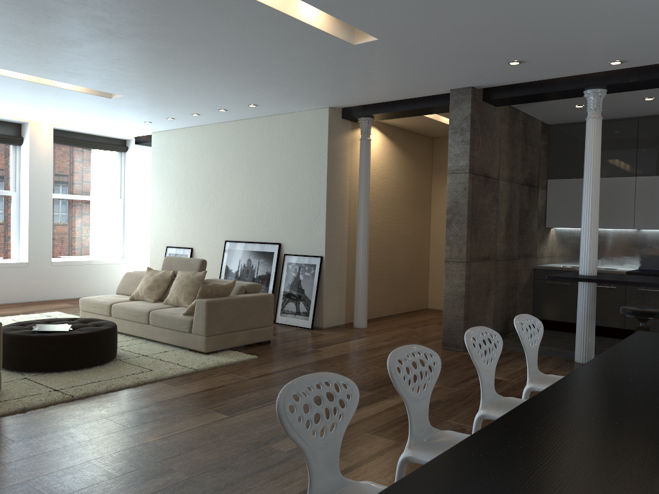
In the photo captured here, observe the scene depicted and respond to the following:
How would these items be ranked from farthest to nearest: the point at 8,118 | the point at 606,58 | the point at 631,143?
the point at 8,118, the point at 631,143, the point at 606,58

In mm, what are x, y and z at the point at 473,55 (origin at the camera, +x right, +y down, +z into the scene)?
(1331, -1772, 5281)

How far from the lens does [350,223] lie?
8.15 meters

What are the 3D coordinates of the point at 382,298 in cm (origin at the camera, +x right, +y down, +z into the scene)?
(83, 80, 889)

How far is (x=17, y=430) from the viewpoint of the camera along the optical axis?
12.1 feet

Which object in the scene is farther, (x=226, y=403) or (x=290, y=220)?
(x=290, y=220)

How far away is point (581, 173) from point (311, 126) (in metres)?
3.94

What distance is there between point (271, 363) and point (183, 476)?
2650mm

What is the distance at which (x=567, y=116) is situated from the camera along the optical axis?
788 cm

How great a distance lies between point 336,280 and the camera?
7.94 m

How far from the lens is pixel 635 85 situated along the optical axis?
577 cm

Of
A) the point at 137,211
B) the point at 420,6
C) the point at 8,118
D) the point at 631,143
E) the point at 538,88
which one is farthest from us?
the point at 137,211

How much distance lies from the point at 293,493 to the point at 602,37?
426cm

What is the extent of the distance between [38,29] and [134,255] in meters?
6.65

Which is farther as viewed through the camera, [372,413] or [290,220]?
[290,220]

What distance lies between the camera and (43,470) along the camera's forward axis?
3107 millimetres

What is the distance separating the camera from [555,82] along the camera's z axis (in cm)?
611

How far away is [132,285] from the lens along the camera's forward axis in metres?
7.66

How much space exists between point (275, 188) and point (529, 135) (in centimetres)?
364

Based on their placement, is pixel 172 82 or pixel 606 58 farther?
pixel 172 82

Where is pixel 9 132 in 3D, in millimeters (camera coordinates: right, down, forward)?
(-5317, -1897, 9477)

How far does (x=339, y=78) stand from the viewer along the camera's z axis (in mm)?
6191

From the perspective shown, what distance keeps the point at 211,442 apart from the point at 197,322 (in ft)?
8.27
